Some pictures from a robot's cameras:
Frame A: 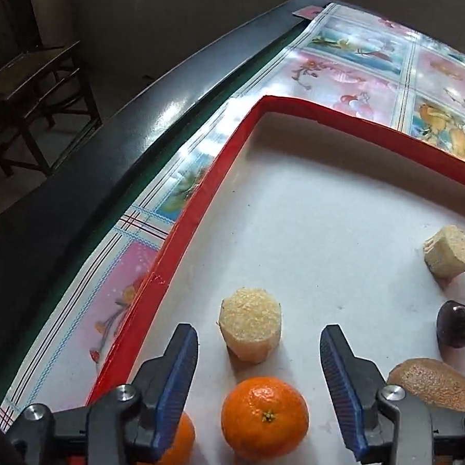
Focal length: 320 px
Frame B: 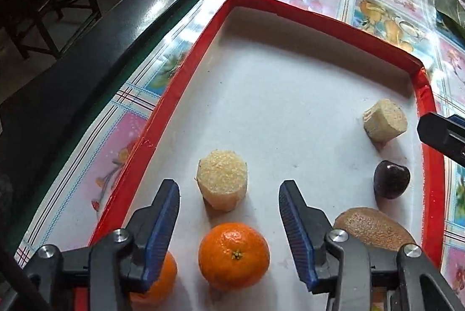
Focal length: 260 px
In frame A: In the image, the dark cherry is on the right.
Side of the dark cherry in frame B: right.
